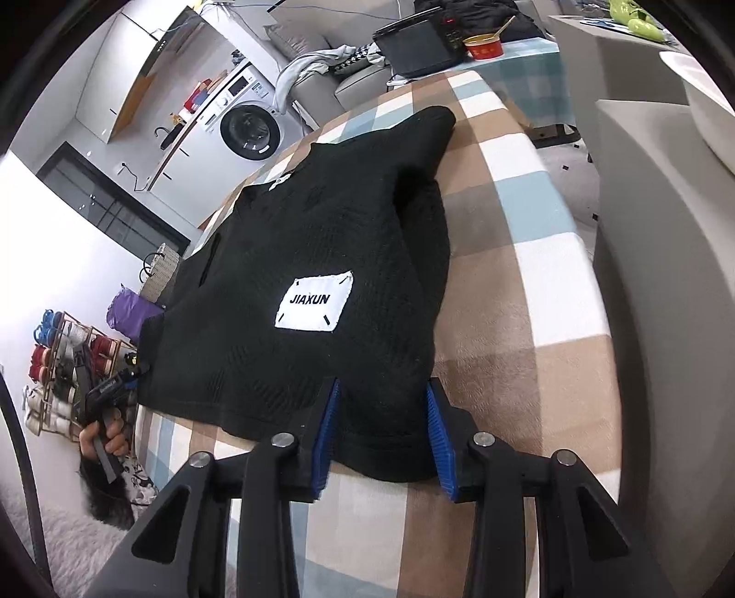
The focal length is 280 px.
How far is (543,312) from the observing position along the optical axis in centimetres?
12.7

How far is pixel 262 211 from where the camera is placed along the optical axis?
36.6cm

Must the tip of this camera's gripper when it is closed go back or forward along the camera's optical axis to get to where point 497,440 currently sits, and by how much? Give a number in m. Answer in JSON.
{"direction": "back", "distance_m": 0.054}

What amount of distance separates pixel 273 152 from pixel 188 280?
166.8cm

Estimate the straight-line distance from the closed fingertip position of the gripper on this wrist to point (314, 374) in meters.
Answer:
0.053

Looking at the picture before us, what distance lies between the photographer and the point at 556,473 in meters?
0.059

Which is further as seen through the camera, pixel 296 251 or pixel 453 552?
pixel 296 251

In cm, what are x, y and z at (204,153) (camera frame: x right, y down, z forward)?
(-145.7, -135.9, 171.7)

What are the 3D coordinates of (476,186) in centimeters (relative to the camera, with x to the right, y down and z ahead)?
(7.4, -9.8, 18.8)

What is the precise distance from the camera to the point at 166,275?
4.181ft

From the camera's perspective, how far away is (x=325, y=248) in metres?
0.206

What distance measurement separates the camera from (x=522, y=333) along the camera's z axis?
129 mm

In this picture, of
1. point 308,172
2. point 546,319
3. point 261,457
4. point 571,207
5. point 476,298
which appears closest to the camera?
point 261,457

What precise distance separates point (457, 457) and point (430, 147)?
237mm

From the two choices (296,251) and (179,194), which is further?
(179,194)

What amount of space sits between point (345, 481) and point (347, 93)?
1.634m

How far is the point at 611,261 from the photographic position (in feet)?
0.542

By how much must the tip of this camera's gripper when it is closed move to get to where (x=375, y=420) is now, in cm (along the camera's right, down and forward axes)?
(-0.3, 1.4, 0.2)

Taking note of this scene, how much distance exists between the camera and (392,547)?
0.357 ft

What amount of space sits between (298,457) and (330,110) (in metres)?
1.698

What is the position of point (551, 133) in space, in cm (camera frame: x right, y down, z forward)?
(59.5, -63.7, 68.4)

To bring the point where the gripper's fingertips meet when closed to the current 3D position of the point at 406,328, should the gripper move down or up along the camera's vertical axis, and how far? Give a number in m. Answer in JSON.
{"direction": "up", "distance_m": 0.031}

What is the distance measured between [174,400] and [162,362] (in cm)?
10.5

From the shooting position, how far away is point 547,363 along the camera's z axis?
4.56 inches

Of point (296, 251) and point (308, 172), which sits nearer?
point (296, 251)

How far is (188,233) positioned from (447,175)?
3.261m

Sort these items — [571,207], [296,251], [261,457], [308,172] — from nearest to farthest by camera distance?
[261,457], [296,251], [308,172], [571,207]
